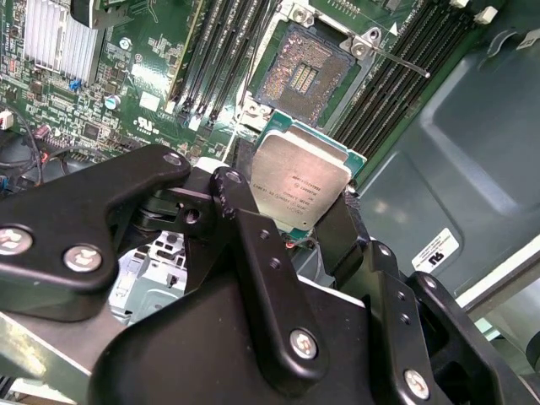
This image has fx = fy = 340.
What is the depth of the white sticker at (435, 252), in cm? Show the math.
Actual size ≈ 1.3 cm
Endpoints: (428, 245), (443, 261)
Size in pixels = √((443 − 428)² + (261 − 245)²) = 22 px
Depth = focal length × actual size ÷ size in pixels = 340 × 1.3 ÷ 22 = 20.1 cm
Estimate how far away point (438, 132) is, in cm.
22.9
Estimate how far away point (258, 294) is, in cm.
6.9
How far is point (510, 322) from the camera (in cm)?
31.9
